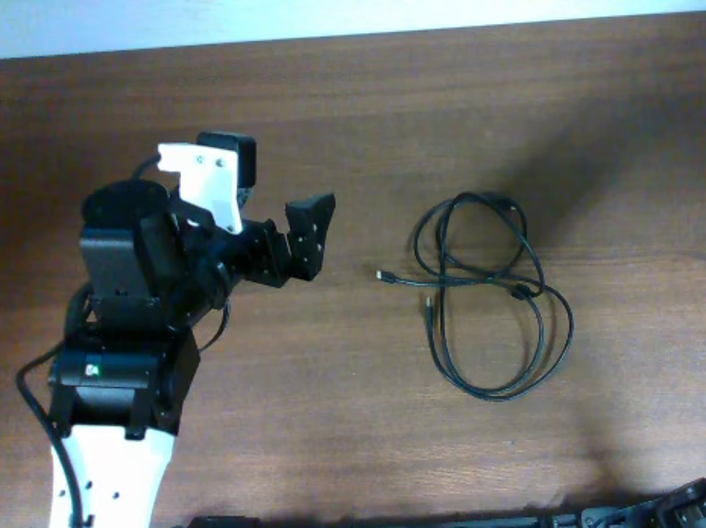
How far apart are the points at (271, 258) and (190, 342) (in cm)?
10.9
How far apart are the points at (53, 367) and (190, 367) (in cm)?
8.8
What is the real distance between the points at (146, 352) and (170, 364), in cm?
1.8
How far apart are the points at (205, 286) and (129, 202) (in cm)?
9.4
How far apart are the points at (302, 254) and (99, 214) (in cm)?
17.0
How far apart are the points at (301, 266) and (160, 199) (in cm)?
14.9
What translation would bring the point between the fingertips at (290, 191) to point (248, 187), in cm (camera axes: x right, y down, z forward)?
-4.4, -0.6, 1.6
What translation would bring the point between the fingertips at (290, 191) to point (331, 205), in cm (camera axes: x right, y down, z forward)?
4.2, 1.6, -2.7
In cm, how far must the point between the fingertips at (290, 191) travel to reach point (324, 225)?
6.3
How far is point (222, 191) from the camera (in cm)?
64.6
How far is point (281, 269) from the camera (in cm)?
58.4
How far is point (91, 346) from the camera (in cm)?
46.3
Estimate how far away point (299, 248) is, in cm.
58.1
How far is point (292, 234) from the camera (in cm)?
57.8
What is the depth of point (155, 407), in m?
0.45
